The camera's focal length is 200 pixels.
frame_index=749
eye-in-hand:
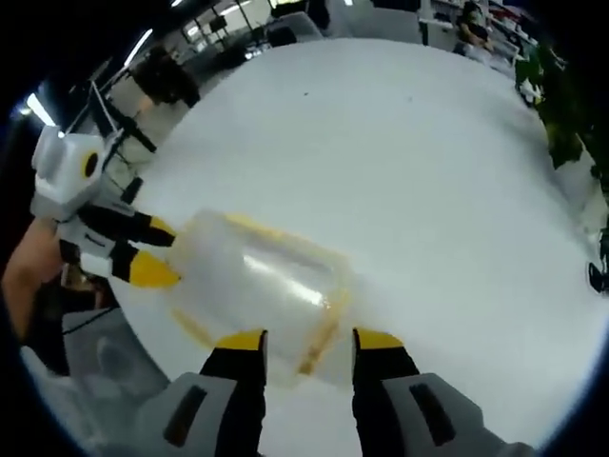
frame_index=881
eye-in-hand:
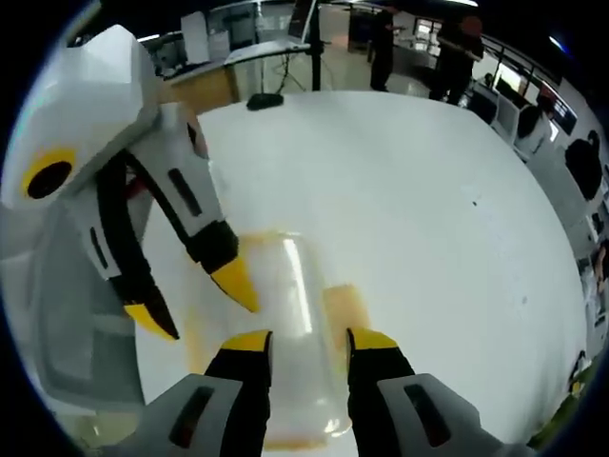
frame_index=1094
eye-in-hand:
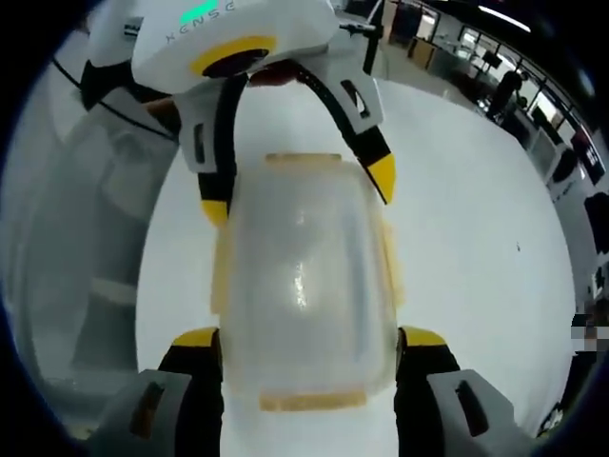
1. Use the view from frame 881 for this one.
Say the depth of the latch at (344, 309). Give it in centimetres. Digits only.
21
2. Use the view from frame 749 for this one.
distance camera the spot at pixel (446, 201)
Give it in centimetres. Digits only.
20
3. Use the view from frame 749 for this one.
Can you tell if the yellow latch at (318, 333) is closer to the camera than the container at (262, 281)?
yes
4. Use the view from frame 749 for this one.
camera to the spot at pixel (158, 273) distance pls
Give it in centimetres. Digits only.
14
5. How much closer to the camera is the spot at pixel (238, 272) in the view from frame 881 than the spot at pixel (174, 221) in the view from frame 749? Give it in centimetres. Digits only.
21
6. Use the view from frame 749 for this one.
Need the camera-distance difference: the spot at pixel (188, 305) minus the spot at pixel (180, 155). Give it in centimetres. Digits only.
-18
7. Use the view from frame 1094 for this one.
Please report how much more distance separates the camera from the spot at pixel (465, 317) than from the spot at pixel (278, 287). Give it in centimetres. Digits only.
4
